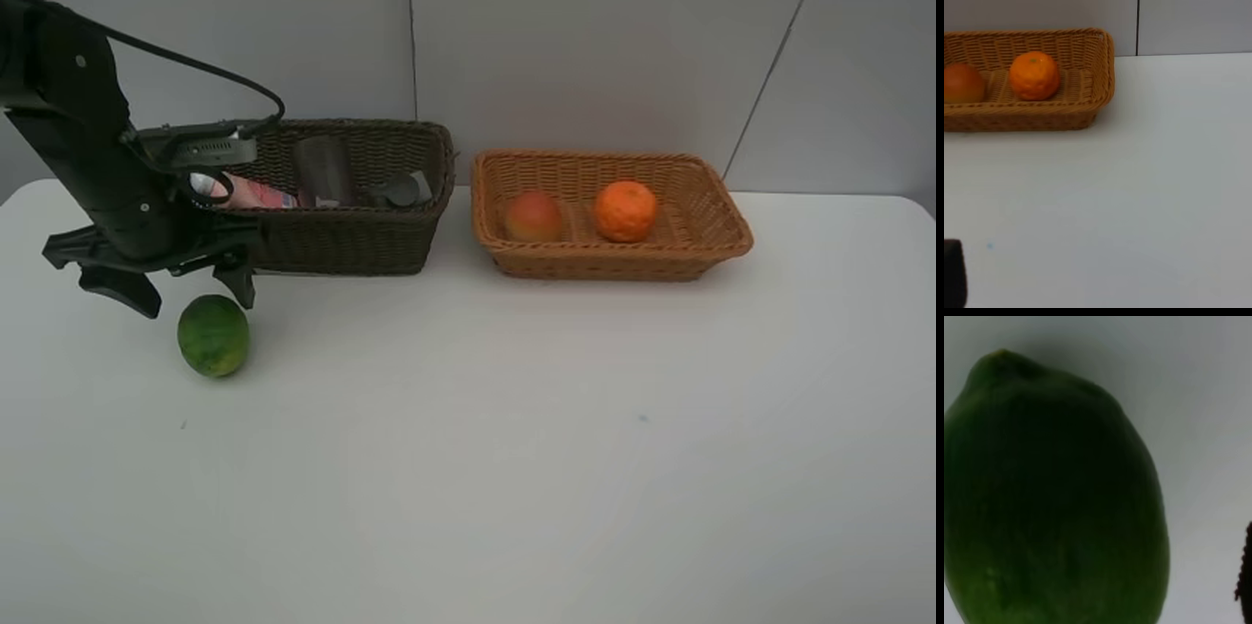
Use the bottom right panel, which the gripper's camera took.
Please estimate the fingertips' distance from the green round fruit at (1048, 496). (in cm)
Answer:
Something like 1.9 cm.
